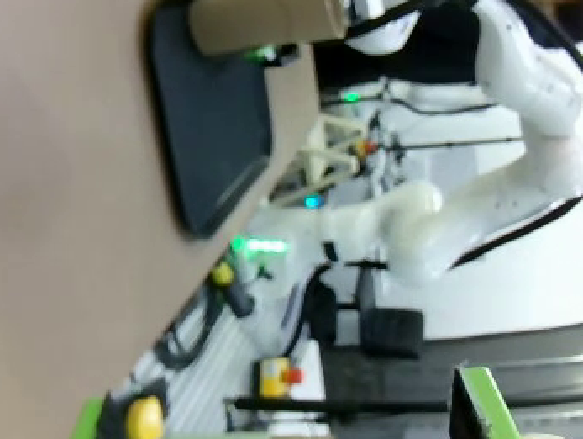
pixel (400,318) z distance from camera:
391cm
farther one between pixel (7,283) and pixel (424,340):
pixel (424,340)
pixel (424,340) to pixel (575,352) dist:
113cm
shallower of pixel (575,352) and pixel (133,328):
pixel (133,328)
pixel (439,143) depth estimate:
354cm
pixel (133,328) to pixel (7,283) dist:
17cm
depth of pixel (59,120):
43cm
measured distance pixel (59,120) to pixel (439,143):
330cm
